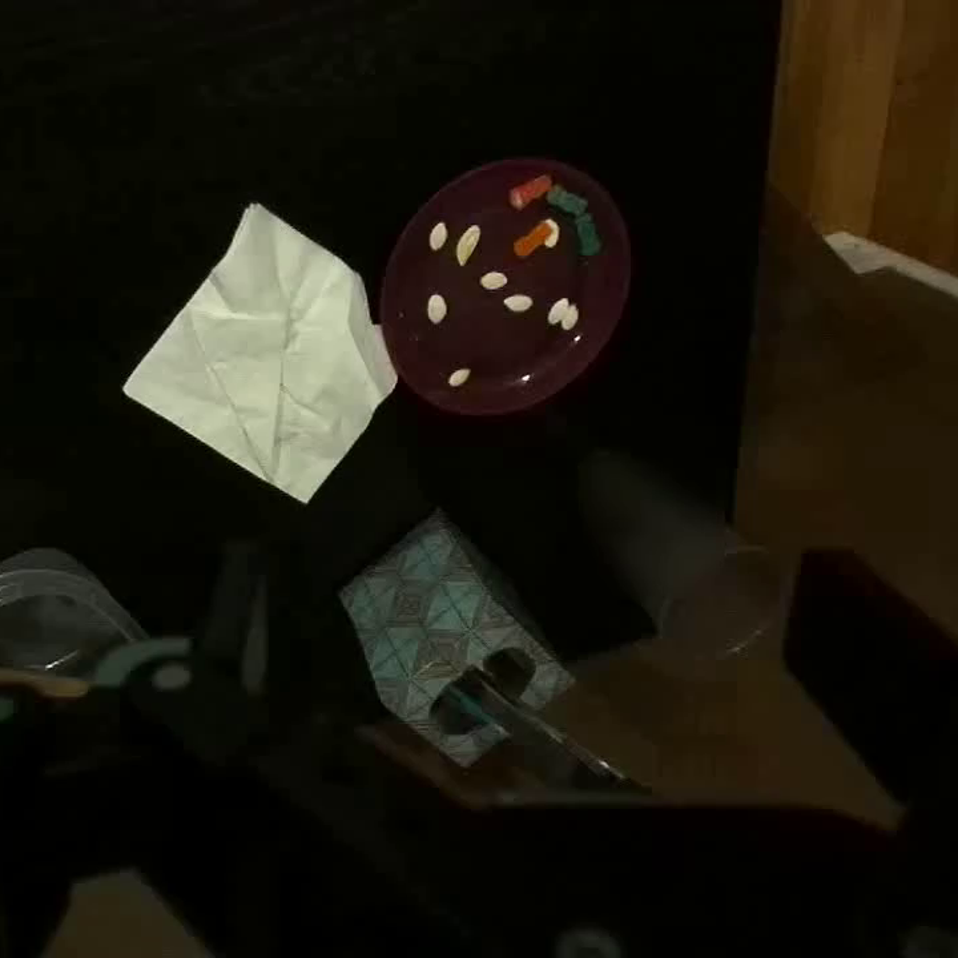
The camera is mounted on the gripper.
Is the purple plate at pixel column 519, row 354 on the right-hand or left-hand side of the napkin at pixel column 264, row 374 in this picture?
right

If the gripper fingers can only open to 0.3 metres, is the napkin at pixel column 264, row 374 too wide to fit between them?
Nope

